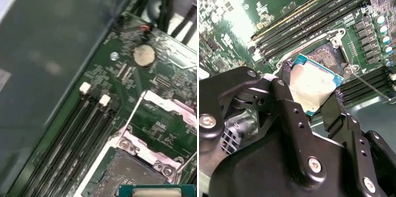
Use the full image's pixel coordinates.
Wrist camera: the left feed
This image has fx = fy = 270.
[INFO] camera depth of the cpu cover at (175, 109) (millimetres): 237
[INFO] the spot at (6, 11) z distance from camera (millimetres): 108
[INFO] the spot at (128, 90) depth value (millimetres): 247
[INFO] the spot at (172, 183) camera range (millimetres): 227
